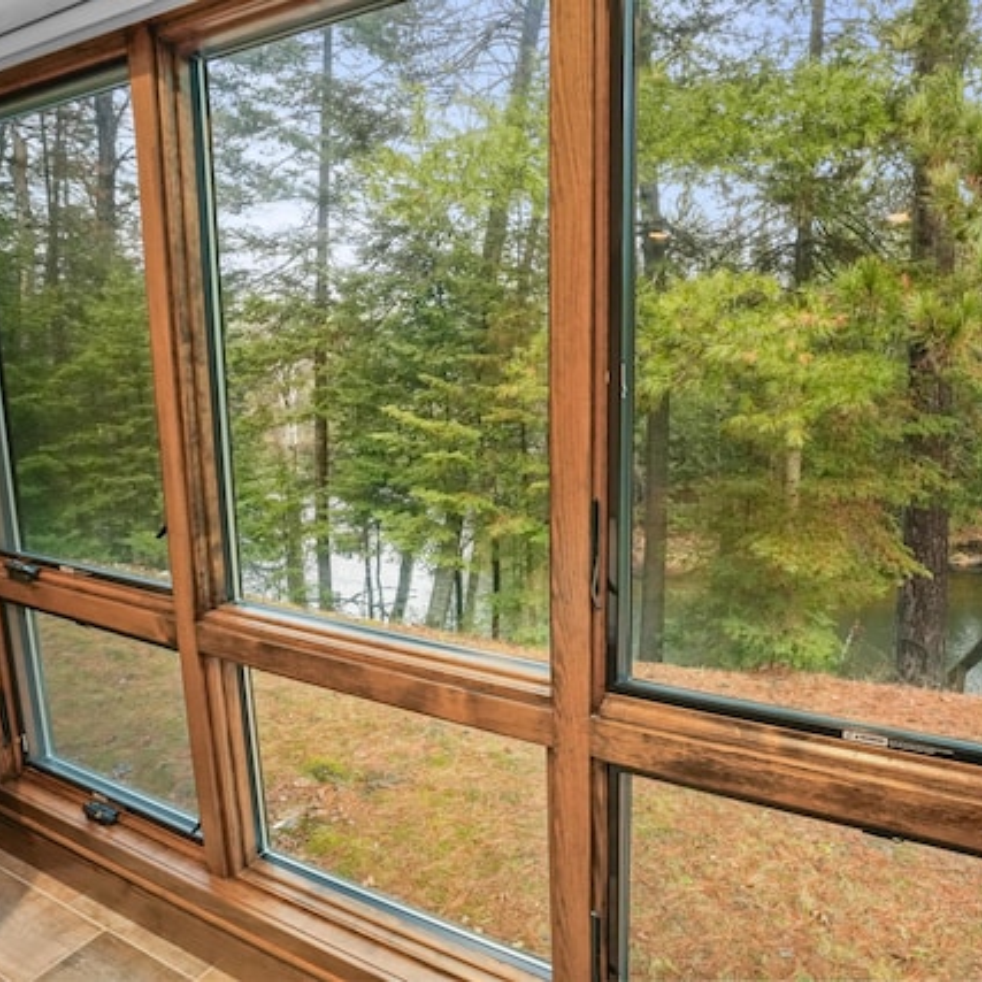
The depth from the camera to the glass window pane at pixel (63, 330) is 5.4 feet.
